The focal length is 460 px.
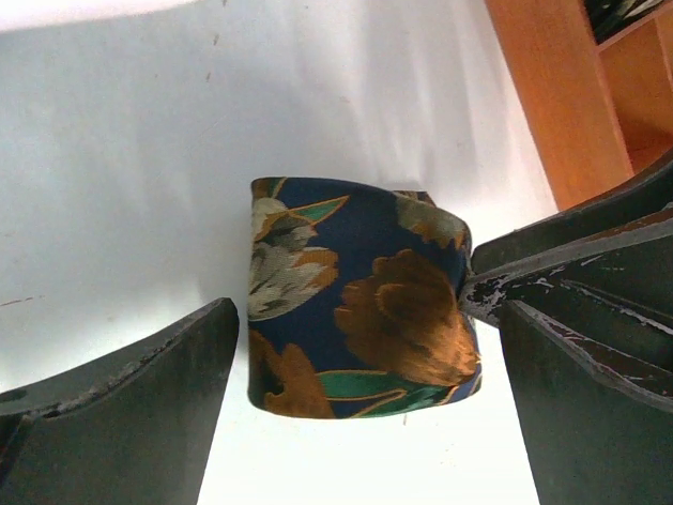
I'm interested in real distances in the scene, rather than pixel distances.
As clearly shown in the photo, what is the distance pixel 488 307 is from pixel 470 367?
0.071 feet

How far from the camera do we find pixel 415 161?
8.73 inches

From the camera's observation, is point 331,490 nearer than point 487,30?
Yes

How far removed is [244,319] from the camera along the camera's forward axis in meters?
0.17

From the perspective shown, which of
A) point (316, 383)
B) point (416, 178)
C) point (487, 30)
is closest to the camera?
point (316, 383)

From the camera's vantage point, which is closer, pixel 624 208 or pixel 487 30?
pixel 624 208

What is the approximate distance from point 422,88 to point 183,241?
0.14 metres

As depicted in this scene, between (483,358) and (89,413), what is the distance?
0.21m

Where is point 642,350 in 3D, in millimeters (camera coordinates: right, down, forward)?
(96, 31, 136)

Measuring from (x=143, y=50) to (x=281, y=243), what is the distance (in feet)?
0.27

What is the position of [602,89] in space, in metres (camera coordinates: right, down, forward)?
(0.139, -0.085, 0.229)

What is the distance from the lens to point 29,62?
141mm

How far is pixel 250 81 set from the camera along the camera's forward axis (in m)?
0.18

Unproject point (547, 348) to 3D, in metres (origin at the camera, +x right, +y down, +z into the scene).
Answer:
(0.049, 0.022, 0.104)

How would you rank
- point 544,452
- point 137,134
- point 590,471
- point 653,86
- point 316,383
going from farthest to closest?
point 653,86, point 137,134, point 316,383, point 544,452, point 590,471

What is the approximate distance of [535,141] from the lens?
0.28 meters

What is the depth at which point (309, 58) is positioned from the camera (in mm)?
192

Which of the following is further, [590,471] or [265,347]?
[265,347]

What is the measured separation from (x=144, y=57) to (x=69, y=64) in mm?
23

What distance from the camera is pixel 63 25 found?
14.6 cm

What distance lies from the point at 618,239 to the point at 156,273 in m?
0.15

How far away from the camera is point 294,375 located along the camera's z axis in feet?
0.44

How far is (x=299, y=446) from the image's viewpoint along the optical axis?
0.18 meters
